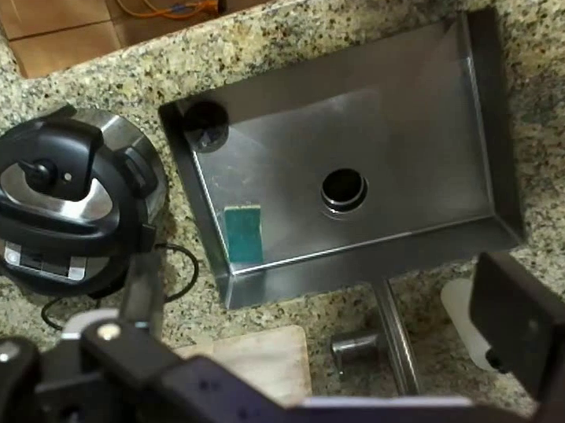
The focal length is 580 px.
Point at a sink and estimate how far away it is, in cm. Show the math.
Location: (415, 134)
Edge pixels: (194, 219), (508, 124)
Size in pixels = sqrt((508 - 194)^2 + (219 - 124)^2) = 328 px
True size: about 54.0 cm
Distance = focal length * true size / size in pixels = 580 * 54.0 / 328 = 95.5 cm
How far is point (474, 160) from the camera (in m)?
1.058
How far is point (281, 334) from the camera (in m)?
1.021
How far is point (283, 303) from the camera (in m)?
1.029
